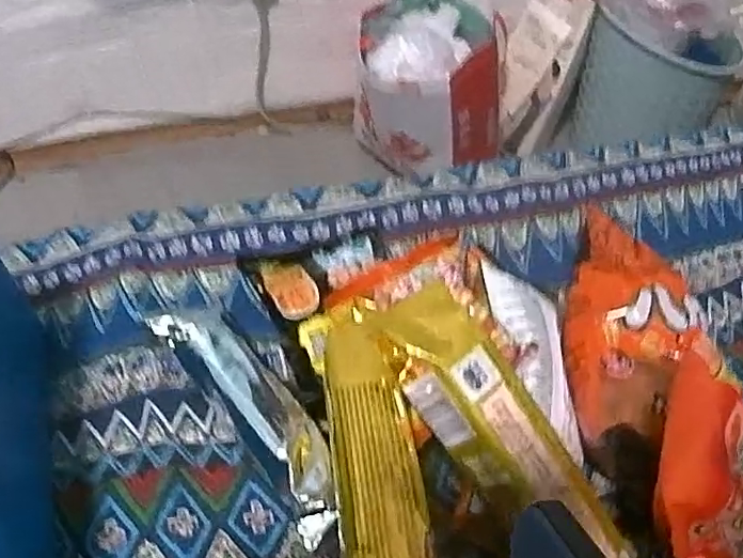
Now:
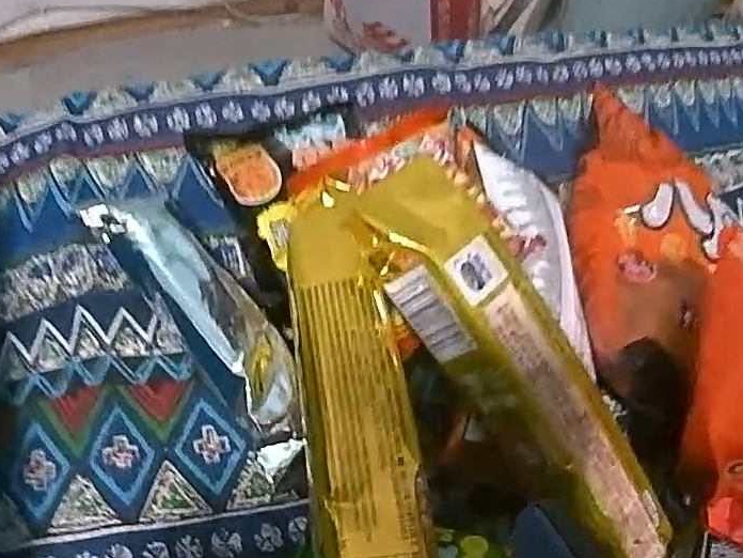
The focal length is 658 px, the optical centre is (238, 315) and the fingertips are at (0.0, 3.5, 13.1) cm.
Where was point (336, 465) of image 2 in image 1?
[362, 525]
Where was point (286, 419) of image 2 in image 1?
[322, 495]
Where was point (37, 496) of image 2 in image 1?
out of view
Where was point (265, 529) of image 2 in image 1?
out of view
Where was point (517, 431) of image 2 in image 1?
[510, 503]
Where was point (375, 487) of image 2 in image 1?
[393, 544]
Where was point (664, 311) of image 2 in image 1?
[640, 401]
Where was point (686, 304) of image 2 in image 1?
[658, 394]
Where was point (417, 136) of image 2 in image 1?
[433, 258]
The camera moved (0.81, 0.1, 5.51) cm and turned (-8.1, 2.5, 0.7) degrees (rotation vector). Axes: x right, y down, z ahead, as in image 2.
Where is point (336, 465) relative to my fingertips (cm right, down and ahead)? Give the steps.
Same point in image 1: (362, 525)
Lens distortion: too large to triangulate
Depth ≈ 18.7 cm
Right of the camera ≈ 2.9 cm
Down from the camera ≈ 4.4 cm
From the fingertips = (right, down, depth) - fingertips = (2.9, 4.4, 18.7) - (0.0, 3.5, 13.1) = (2.9, 0.9, 5.6) cm
Would closing now pinch that exact spot? no
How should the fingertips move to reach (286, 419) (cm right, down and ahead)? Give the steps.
Same point in image 1: (322, 495)
Lens distortion: too large to triangulate
Depth ≈ 24.6 cm
Right of the camera = (x - centre x) * depth / focal length = (286 - 238) * 24.6 / 658 = 1.8 cm
Down from the camera = (y - centre y) * depth / focal length = (419 - 315) * 24.6 / 658 = 3.9 cm
From the fingertips = (right, down, depth) - fingertips = (1.8, 3.9, 24.6) - (0.0, 3.5, 13.1) = (1.8, 0.4, 11.5) cm
Would closing now pinch that exact spot? no
